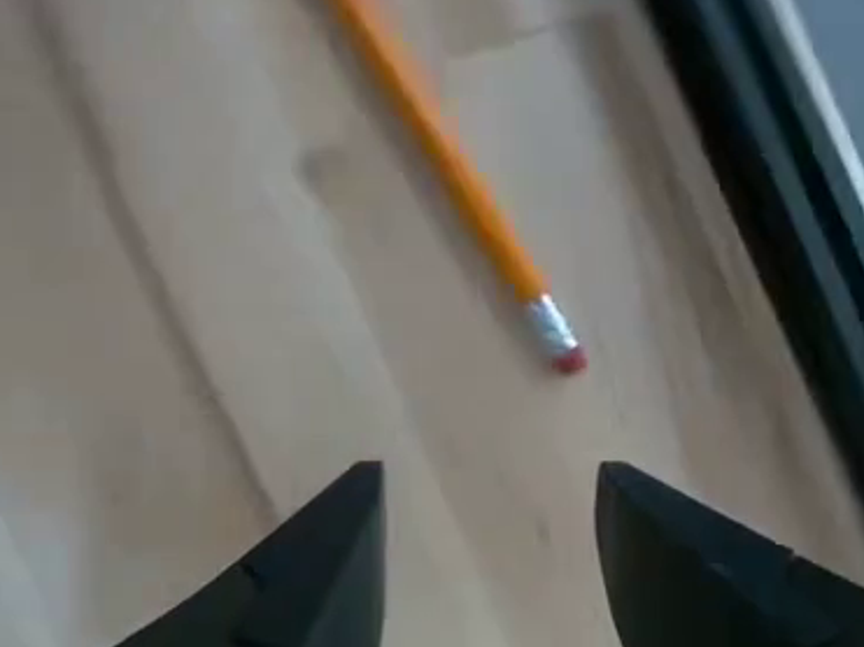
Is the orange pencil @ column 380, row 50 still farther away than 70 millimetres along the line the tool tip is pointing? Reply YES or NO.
YES.
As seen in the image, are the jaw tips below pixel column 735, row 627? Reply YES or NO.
NO.
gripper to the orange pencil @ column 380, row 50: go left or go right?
The side of the gripper that the orange pencil @ column 380, row 50 is on is the left.
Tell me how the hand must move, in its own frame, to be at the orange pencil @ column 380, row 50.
In the end effector's own frame, reaching the orange pencil @ column 380, row 50 takes a move of 24 millimetres left, 62 millimetres up and 99 millimetres forward.
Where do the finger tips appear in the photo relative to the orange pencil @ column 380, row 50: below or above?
In the photo, the finger tips are below the orange pencil @ column 380, row 50.
